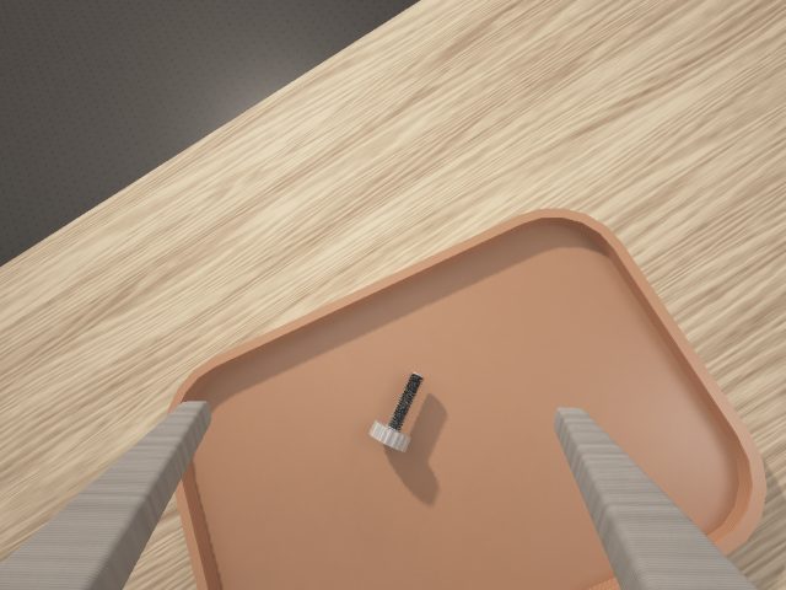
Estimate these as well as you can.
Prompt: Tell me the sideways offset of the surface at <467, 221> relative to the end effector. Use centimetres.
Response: 4.2 cm to the right

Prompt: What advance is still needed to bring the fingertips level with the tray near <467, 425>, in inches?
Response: 2.9 in

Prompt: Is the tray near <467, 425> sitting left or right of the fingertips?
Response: right

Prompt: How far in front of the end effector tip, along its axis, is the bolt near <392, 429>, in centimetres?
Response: 6.6 cm

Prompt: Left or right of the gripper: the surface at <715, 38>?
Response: right

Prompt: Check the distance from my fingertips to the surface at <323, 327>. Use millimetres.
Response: 130 mm

